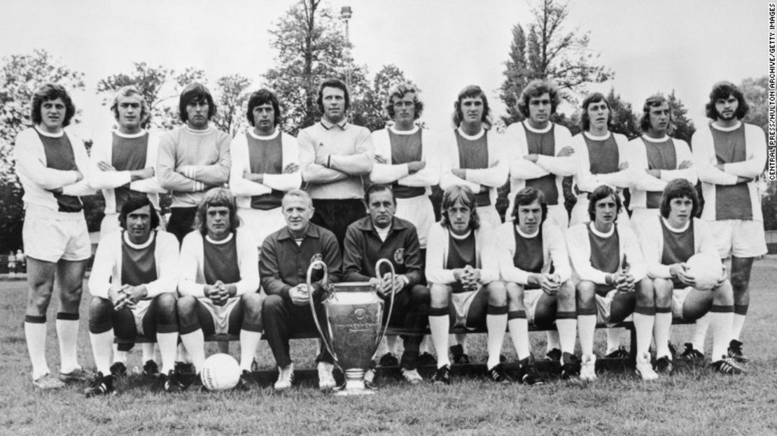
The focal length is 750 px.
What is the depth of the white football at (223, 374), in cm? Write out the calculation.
Edge pixels: (199, 372), (241, 372)
True span ≈ 27.6 cm
Apparent span = 241 - 199 = 42 px
Depth = focal length × true span / apparent span = 750 × 27.6 / 42 = 492.9 cm
